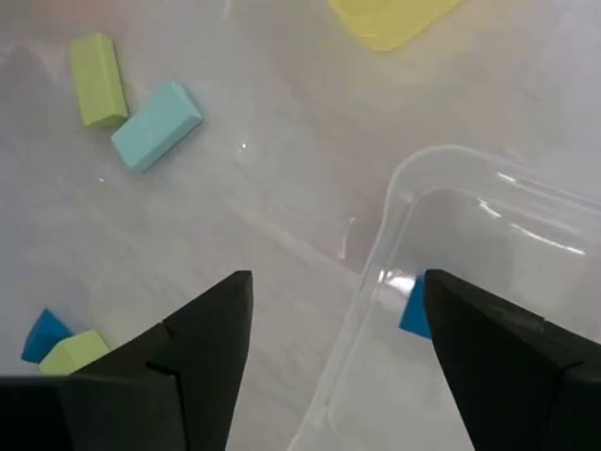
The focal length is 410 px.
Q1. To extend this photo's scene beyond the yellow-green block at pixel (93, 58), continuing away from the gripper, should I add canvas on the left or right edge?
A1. left

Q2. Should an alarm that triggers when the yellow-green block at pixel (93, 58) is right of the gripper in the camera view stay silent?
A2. yes

